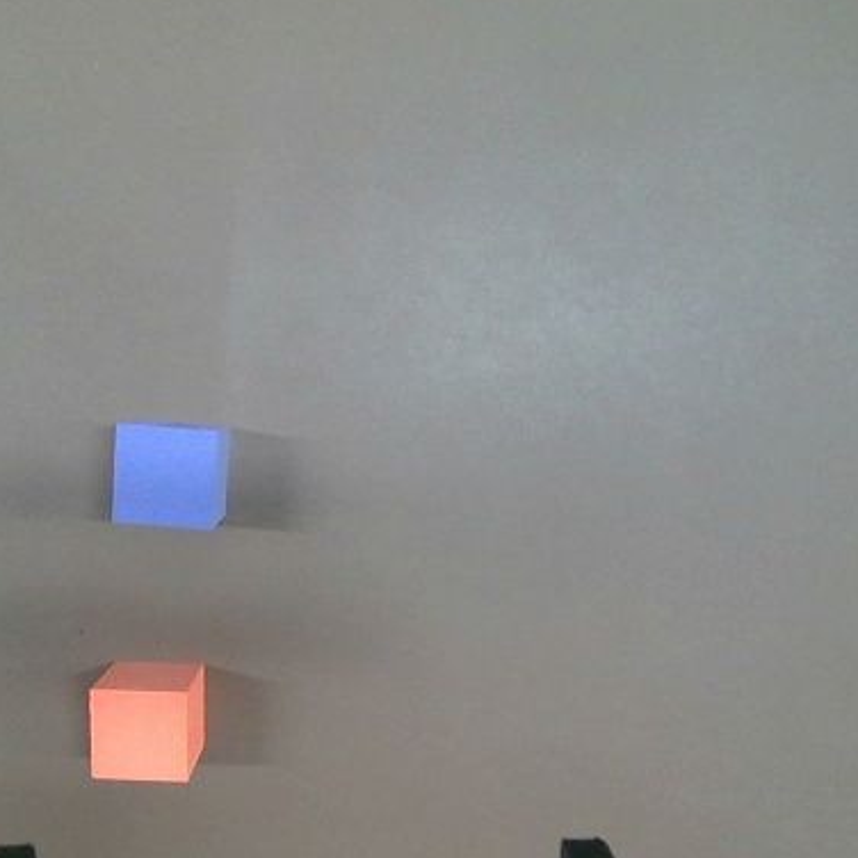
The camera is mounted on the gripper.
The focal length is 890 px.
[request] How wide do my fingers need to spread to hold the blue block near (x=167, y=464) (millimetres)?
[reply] 66 millimetres
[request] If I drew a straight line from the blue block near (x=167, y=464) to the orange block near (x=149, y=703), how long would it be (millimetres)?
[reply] 152 millimetres
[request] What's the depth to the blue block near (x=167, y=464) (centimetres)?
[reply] 52.6 centimetres
